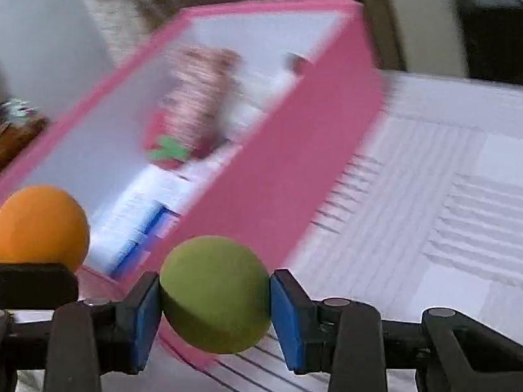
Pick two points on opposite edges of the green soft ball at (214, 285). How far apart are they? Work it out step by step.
Actual size ≈ 3.8 cm
Edge pixels: (213, 236), (216, 353)
Size in the image = √((216 - 213)² + (353 - 236)²) = 117 px
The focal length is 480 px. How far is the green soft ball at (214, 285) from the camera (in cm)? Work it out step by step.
Depth = focal length × actual size / size in the image = 480 × 3.8 / 117 = 15.6 cm
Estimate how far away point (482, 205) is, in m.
0.290
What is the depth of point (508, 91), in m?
0.353
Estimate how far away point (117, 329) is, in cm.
10.9
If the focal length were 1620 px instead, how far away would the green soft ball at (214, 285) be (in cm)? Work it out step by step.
Depth = focal length × actual size / size in the image = 1620 × 3.8 / 117 = 52.6 cm
